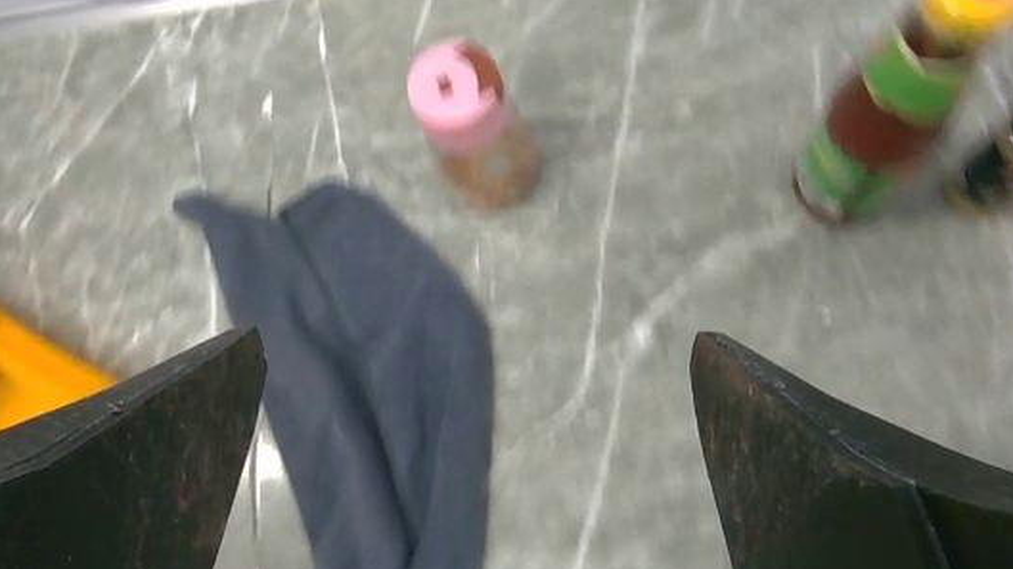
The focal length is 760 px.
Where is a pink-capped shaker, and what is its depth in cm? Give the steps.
Position in the image: (477, 135)
Opposite edges: (432, 145), (511, 105)
Size in the image = √((511 − 432)² + (145 − 105)²) = 89 px
Actual size ≈ 4.5 cm
Distance from the camera = focal length × actual size ÷ size in the image = 760 × 4.5 ÷ 89 = 38.4 cm
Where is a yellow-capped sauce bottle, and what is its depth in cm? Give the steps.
Position in the image: (891, 110)
Opposite edges: (869, 54), (952, 112)
Size in the image = √((952 − 869)² + (112 − 54)²) = 101 px
Actual size ≈ 4.1 cm
Distance from the camera = focal length × actual size ÷ size in the image = 760 × 4.1 ÷ 101 = 30.9 cm
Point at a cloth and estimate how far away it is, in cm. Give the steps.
Position in the image: (376, 336)
Opposite edges: (288, 470), (491, 407)
Size in the image = √((491 − 288)² + (470 − 407)²) = 213 px
Actual size ≈ 12.2 cm
Distance from the camera = focal length × actual size ÷ size in the image = 760 × 12.2 ÷ 213 = 43.5 cm
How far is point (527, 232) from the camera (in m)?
0.459
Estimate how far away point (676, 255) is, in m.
0.440
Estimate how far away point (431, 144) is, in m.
0.398
